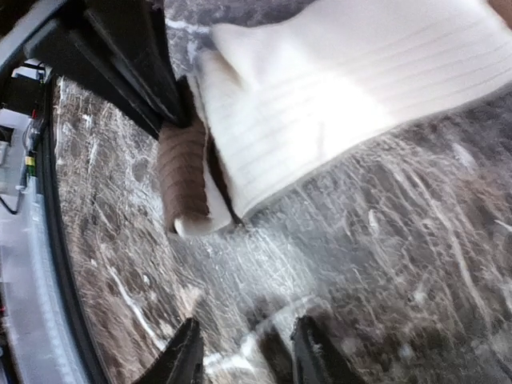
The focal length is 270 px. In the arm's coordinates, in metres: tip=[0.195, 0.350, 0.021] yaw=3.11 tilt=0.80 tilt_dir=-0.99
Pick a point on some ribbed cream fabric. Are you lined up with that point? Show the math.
Ribbed cream fabric: at (298, 90)
Spot straight below the gripper: (265, 323)
Gap right in the picture: about 0.021 m
Gap up in the picture: about 0.094 m
Picture right, in the arm's axes = (cos(yaw), sin(yaw)) = (cos(3.11), sin(3.11)) = (-1.000, 0.032)
Picture up, in the arm's axes = (-sin(yaw), cos(yaw)) = (-0.032, -1.000)
Move = gap right * picture right + gap up * picture up = 0.021 * (-1.000, 0.032) + 0.094 * (-0.032, -1.000) = (-0.024, -0.093) m
Target = tip + move = (0.195, 0.350) + (-0.024, -0.093) = (0.171, 0.257) m
Length of the move = sqrt((-0.024)^2 + (-0.093)^2) = 0.096 m
Lined up (within 0.02 m)? 0.096 >= 0.02, so no
